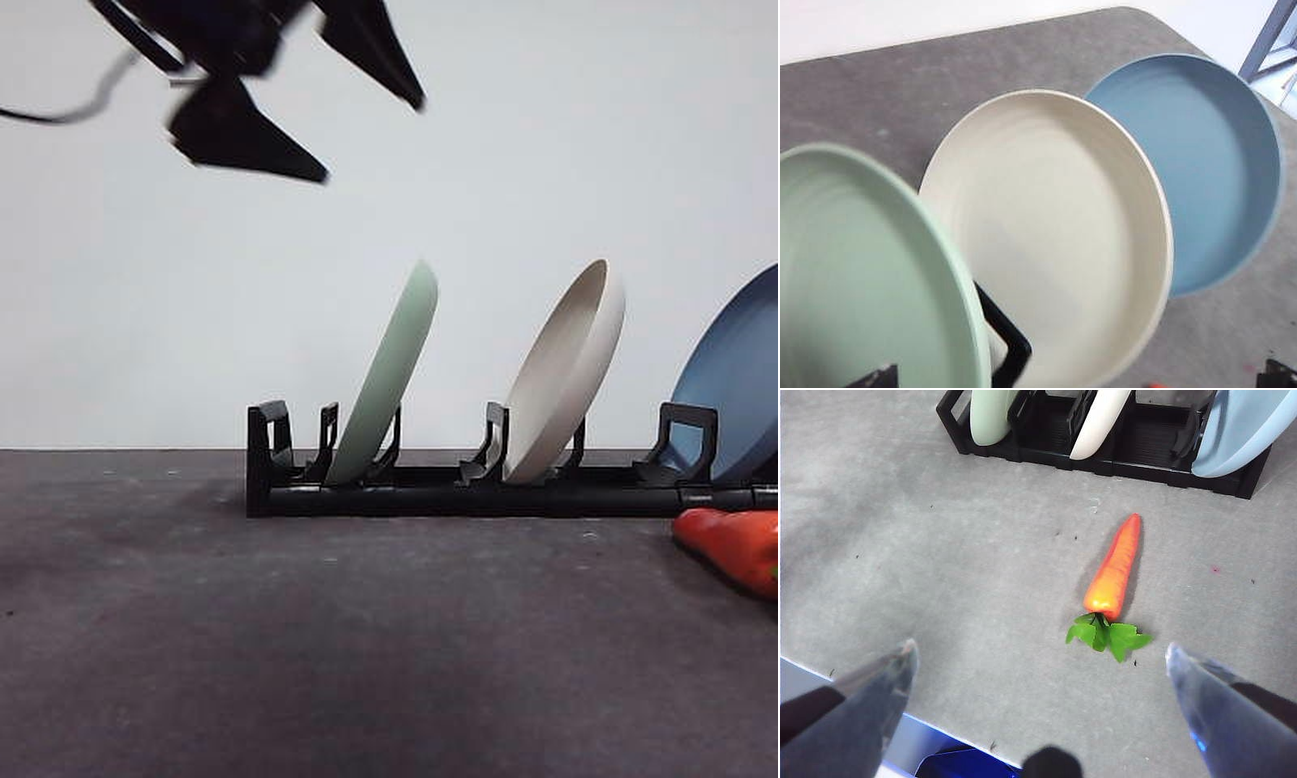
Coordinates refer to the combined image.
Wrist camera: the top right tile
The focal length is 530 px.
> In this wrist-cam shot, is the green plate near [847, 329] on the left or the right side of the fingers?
left
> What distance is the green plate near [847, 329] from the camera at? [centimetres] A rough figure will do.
31
